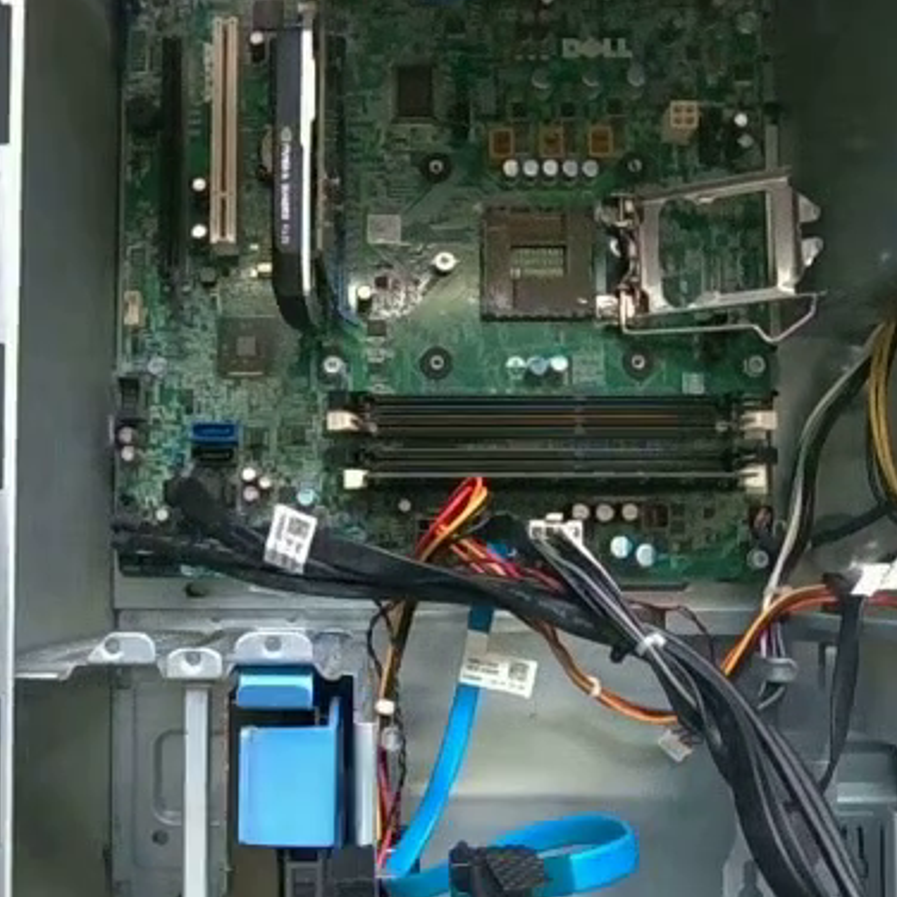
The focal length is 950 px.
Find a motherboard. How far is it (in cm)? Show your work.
Location: (464, 218)
Edge pixels: (123, 255), (803, 266)
Size in pixels = √((803 − 123)² + (266 − 255)²) = 680 px
Physical size ≈ 24.7 cm
Distance from the camera = focal length × physical size ÷ size in pixels = 950 × 24.7 ÷ 680 = 34.5 cm
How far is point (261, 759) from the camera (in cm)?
21.1
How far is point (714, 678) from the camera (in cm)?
28.3
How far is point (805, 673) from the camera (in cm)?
32.1
